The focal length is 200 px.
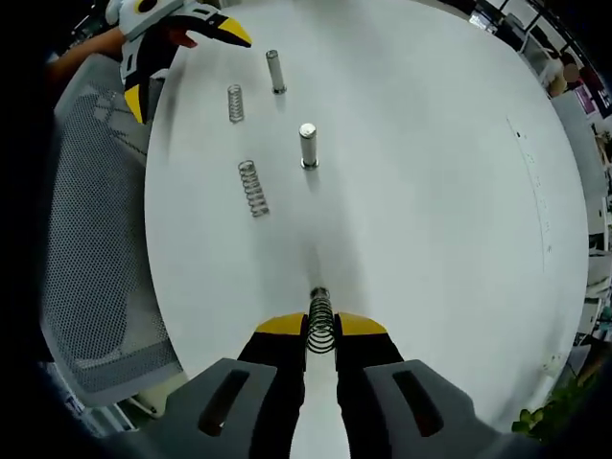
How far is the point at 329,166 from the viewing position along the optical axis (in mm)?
179

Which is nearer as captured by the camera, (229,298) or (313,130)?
(313,130)

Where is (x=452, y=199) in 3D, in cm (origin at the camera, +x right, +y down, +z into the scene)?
(15.2, -3.1, 17.0)

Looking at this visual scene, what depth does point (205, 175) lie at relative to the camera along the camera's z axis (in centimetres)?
18.5

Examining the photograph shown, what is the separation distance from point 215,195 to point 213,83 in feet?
0.551

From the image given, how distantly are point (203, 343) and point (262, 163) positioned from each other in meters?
0.194

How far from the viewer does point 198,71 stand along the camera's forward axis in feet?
0.678

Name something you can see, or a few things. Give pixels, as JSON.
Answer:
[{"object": "spring", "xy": [321, 321]}]

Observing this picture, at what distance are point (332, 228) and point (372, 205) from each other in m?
0.042

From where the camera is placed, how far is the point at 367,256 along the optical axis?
16.9 centimetres

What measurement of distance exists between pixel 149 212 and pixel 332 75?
0.896ft

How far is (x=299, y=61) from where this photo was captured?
19.6cm

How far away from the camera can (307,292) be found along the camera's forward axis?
169mm

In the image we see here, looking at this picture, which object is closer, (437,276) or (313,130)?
(313,130)

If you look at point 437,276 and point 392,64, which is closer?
point 437,276

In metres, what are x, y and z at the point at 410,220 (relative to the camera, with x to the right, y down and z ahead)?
(0.096, -0.008, 0.170)

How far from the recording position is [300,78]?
0.192 m

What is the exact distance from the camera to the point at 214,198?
0.182m
